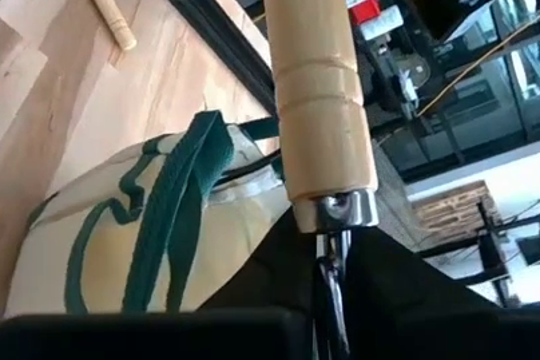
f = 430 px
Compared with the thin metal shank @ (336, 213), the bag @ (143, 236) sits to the left in the photo.
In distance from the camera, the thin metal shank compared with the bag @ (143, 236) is closer.
